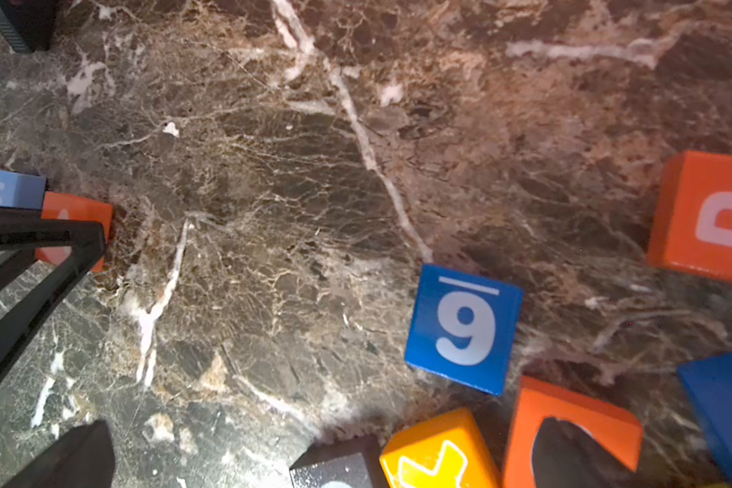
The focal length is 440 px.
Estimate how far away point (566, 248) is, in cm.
13.6
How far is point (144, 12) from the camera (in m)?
0.212
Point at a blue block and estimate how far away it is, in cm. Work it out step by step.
Pixel: (466, 312)
Opposite edges: (452, 379), (473, 276)
Apparent size = sqrt((473 - 452)^2 + (379 - 276)^2) = 105 px
Real size: about 3.0 cm
Depth = focal length * real size / apparent size = 440 * 3.0 / 105 = 12.6 cm
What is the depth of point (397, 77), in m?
0.162
